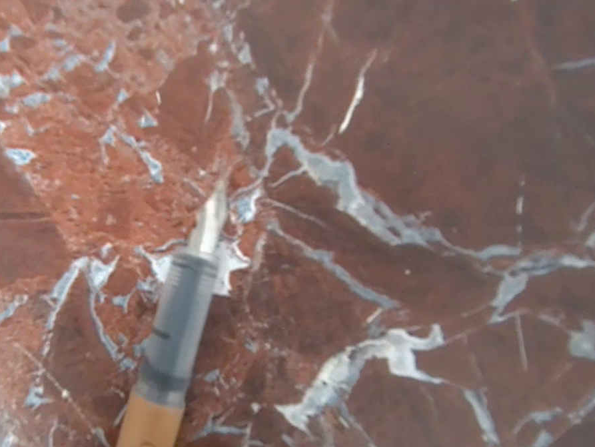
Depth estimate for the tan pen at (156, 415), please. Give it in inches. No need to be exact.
~4 in

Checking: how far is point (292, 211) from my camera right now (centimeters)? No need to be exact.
~11 cm

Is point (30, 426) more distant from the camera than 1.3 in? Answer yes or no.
Yes

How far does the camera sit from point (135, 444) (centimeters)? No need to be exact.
~9 cm

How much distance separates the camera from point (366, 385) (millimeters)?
~114 mm

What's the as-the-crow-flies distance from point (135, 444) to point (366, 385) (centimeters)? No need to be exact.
~6 cm

